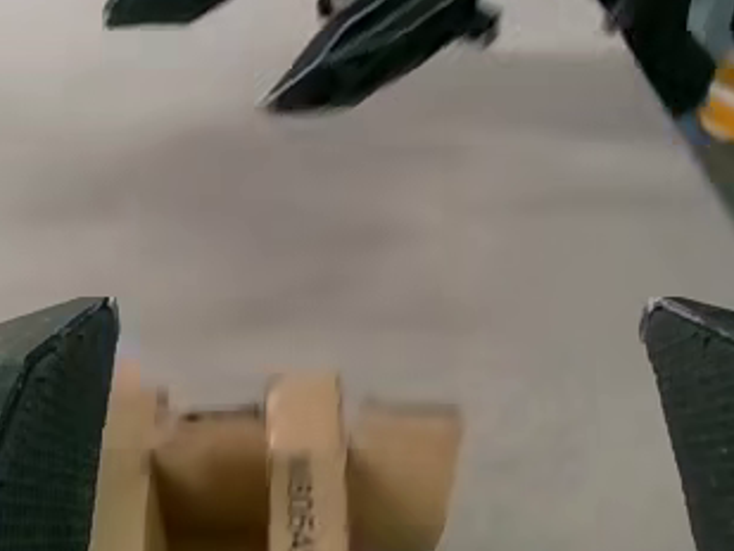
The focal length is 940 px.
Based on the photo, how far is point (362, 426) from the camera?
20.9 centimetres

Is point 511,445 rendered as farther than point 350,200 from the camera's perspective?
No

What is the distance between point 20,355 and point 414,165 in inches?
10.43

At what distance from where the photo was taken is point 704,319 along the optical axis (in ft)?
0.309

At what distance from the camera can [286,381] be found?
0.725 feet

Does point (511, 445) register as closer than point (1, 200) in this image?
Yes

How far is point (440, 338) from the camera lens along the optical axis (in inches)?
10.92

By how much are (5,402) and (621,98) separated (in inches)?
13.11

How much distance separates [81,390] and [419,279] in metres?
0.209

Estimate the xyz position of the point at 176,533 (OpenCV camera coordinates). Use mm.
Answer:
(-46, 62, 222)

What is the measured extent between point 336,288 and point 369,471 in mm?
86

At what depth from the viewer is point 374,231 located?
0.308m

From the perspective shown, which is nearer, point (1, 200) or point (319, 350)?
point (319, 350)

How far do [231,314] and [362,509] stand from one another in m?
0.083

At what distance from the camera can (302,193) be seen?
32.0 centimetres

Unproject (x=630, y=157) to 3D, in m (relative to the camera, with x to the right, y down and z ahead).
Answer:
(0.094, -0.043, 0.344)

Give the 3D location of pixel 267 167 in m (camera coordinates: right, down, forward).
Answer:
(-0.036, -0.038, 0.330)

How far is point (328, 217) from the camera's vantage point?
31.3cm

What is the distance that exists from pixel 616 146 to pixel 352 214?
10.5 cm

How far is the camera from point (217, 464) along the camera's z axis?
215 mm

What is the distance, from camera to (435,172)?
1.088ft
